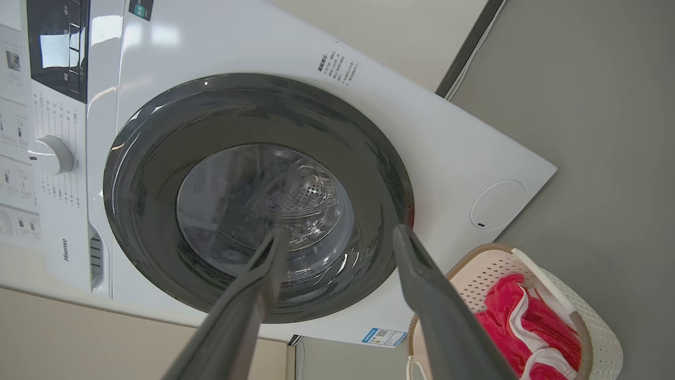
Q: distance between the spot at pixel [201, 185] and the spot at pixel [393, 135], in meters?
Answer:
Best guess: 0.320 m.
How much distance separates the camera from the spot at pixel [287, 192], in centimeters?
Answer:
Estimated at 47.2 cm.
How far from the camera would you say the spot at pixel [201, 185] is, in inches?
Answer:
The camera is 16.8 in from the spot at pixel [201, 185].
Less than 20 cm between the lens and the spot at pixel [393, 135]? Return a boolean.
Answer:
false
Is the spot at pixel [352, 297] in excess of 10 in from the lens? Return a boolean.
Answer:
true
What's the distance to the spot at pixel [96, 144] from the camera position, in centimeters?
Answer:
Maybe 36.7 cm.
